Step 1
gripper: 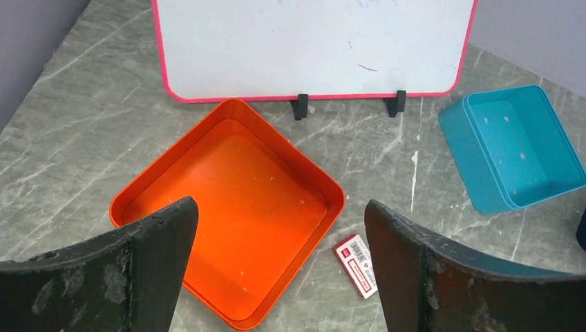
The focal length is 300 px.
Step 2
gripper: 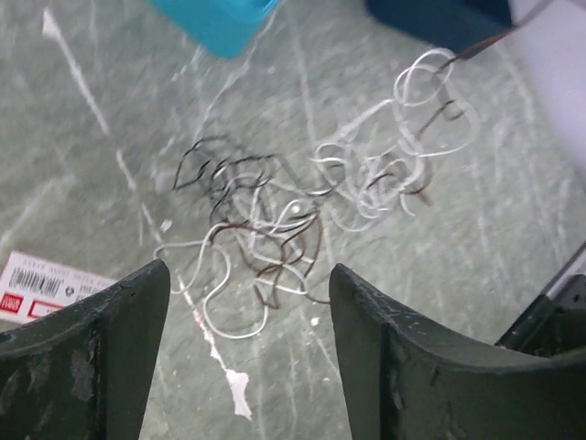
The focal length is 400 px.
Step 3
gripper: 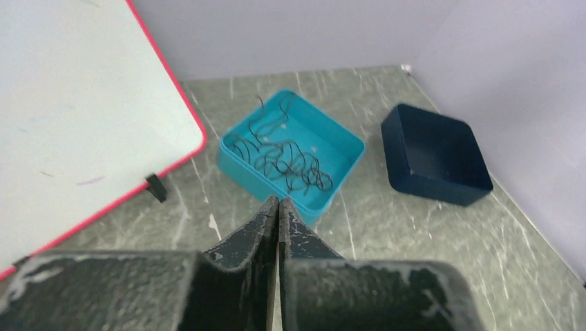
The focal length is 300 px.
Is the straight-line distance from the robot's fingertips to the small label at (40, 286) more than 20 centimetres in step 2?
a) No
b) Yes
a)

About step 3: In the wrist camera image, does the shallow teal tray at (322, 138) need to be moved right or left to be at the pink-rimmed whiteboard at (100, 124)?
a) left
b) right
a)

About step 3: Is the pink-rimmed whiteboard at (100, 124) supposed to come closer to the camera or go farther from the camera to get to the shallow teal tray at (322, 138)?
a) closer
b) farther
b)

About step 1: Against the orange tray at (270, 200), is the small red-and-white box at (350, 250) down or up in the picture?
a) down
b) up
a)

